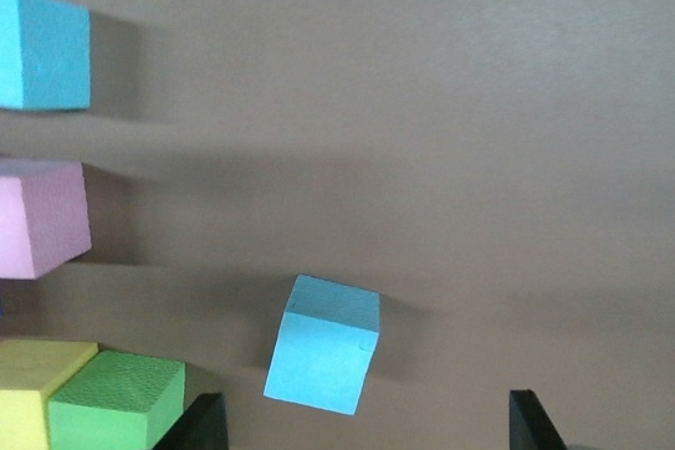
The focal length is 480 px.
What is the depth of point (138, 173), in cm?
31.7
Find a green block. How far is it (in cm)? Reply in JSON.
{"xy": [119, 403], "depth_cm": 30.5}
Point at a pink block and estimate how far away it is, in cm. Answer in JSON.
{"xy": [45, 234], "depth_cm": 28.0}
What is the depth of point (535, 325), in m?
0.359
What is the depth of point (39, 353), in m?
0.332
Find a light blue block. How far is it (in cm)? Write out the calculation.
Location: (330, 327)
Endpoints: (310, 405), (341, 284)
Apparent size = sqrt((341 - 310)^2 + (405 - 284)^2) = 125 px
Physical size ≈ 8.1 cm
Distance = focal length * physical size / apparent size = 480 * 8.1 / 125 = 31.1 cm
